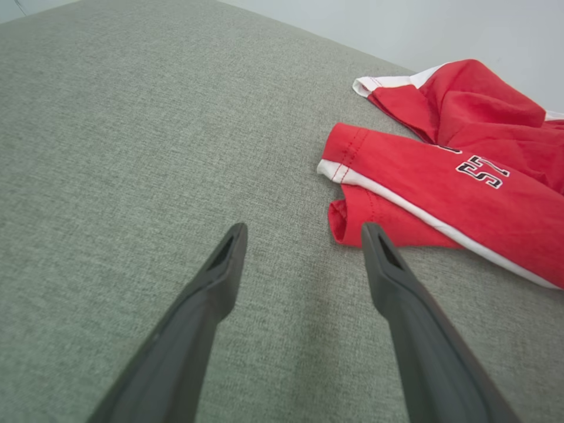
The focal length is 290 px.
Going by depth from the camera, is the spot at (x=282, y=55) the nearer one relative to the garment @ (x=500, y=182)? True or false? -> false
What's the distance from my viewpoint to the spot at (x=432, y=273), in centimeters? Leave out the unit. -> 14.4
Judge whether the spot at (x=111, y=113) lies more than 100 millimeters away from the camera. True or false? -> true
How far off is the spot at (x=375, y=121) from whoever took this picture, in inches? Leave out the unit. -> 8.4
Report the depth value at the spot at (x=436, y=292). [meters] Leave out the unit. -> 0.138
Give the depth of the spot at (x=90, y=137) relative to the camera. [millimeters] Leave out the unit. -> 153
